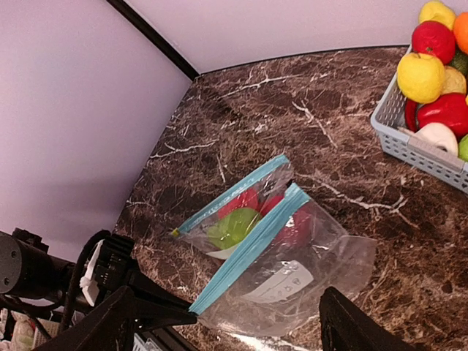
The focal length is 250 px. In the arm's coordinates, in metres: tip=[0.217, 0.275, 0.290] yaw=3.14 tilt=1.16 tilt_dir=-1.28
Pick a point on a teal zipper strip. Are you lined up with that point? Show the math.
Teal zipper strip: pixel (267, 229)
Where the gripper would land if lowered vertically: (342, 313)
Offset right in the image ~ -0.010 m
Offset up in the image ~ 0.060 m
Image right, in the arm's axes = (cos(yaw), sin(yaw)) = (cos(3.14), sin(3.14)) = (-1.000, 0.002)
Image up, in the arm's axes = (-sin(yaw), cos(yaw)) = (-0.002, -1.000)
Move = offset right * image right + offset up * image up = -0.010 * (-1.000, 0.002) + 0.060 * (-0.002, -1.000) = (0.010, -0.060) m
Target = tip + move = (0.217, 0.275) + (0.010, -0.060) = (0.227, 0.215) m
Distance to move = sqrt(0.010**2 + (-0.060)**2) = 0.061 m
Lined up (within 0.02 m)? 0.061 >= 0.02, so no
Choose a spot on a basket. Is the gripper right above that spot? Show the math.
Basket: pixel (405, 142)
Where the gripper would land if lowered vertically: (342, 313)
Offset right in the image ~ 0.141 m
Offset up in the image ~ 0.172 m
Image right, in the arm's axes = (cos(yaw), sin(yaw)) = (cos(3.14), sin(3.14)) = (-1.000, 0.002)
Image up, in the arm's axes = (-sin(yaw), cos(yaw)) = (-0.002, -1.000)
Move = offset right * image right + offset up * image up = 0.141 * (-1.000, 0.002) + 0.172 * (-0.002, -1.000) = (-0.141, -0.172) m
Target = tip + move = (0.217, 0.275) + (-0.141, -0.172) = (0.076, 0.103) m
Distance to move = sqrt((-0.141)**2 + (-0.172)**2) = 0.222 m
Lined up (within 0.02 m)? 0.222 >= 0.02, so no
